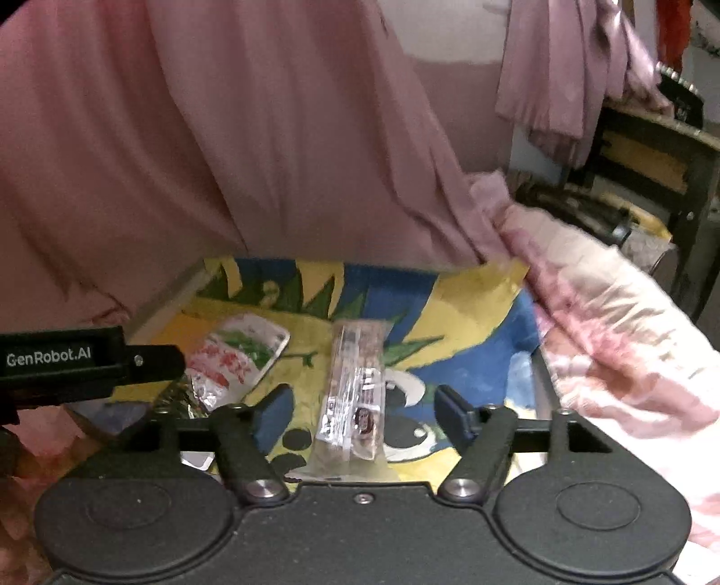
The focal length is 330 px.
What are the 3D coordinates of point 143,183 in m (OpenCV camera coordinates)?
(-0.269, -0.156, 0.325)

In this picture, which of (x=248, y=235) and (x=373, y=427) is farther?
(x=248, y=235)

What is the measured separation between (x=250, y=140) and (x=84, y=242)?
245mm

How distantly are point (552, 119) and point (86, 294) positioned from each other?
78.3 cm

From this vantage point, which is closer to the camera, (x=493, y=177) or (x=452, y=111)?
(x=493, y=177)

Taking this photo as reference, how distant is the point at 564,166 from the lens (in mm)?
628

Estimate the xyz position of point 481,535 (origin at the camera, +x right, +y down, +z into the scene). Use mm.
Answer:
(19, 37, 44)

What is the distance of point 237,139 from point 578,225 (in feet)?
1.559

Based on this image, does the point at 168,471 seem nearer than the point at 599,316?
Yes

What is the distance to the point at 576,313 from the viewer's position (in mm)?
300

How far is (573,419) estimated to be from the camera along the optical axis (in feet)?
0.262

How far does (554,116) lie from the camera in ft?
1.513

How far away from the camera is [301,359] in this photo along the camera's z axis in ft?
0.928

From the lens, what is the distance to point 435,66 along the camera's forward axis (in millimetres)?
443

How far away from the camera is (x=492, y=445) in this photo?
7.2 centimetres

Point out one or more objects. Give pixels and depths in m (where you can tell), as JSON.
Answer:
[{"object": "pouch", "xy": [239, 356], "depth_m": 0.260}, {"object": "pink floral bedcover", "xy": [621, 342], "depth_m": 0.245}, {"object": "mauve cloth", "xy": [563, 68], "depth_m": 0.412}, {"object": "long clear-wrapped snack bar", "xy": [356, 396]}]

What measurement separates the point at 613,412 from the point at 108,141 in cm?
58.9

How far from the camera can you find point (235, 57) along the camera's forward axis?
0.959ft
